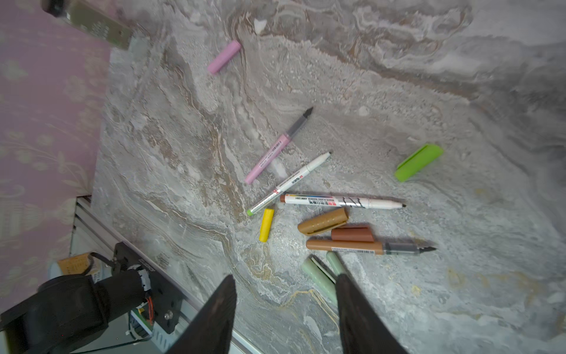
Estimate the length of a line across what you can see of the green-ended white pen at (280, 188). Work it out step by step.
Actual size ≈ 12.8 cm
Opposite edges: (247, 213), (329, 152)
Apparent size = √((329 − 247)² + (213 − 152)²) = 102 px
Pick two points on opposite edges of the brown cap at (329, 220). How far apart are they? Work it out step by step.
Actual size ≈ 5.6 cm
Opposite edges: (300, 231), (346, 214)
Apparent size = √((346 − 300)² + (231 − 214)²) = 49 px
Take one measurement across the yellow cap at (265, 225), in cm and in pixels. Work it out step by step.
Actual size ≈ 4.2 cm
Opposite edges: (262, 242), (269, 208)
Apparent size = √((269 − 262)² + (242 − 208)²) = 35 px
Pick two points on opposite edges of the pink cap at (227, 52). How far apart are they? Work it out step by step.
Actual size ≈ 5.7 cm
Opposite edges: (209, 72), (238, 42)
Apparent size = √((238 − 209)² + (72 − 42)²) = 42 px
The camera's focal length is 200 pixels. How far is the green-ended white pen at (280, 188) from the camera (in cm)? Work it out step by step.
Depth = focal length × actual size ÷ apparent size = 200 × 12.8 ÷ 102 = 25.1 cm
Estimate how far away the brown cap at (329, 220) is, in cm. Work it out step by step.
Depth = focal length × actual size ÷ apparent size = 200 × 5.6 ÷ 49 = 22.9 cm
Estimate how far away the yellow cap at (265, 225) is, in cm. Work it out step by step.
Depth = focal length × actual size ÷ apparent size = 200 × 4.2 ÷ 35 = 24.0 cm
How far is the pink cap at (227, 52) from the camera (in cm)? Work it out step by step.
Depth = focal length × actual size ÷ apparent size = 200 × 5.7 ÷ 42 = 27.1 cm
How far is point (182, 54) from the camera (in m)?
0.329
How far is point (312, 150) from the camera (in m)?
0.234
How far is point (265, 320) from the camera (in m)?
0.262
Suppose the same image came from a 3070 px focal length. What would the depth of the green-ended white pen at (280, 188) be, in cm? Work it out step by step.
Depth = focal length × actual size ÷ apparent size = 3070 × 12.8 ÷ 102 = 385.3 cm
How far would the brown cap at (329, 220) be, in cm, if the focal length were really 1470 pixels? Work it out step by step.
Depth = focal length × actual size ÷ apparent size = 1470 × 5.6 ÷ 49 = 168.0 cm
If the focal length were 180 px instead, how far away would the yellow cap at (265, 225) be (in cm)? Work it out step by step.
Depth = focal length × actual size ÷ apparent size = 180 × 4.2 ÷ 35 = 21.6 cm
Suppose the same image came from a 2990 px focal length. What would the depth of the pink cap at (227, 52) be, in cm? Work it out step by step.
Depth = focal length × actual size ÷ apparent size = 2990 × 5.7 ÷ 42 = 405.8 cm
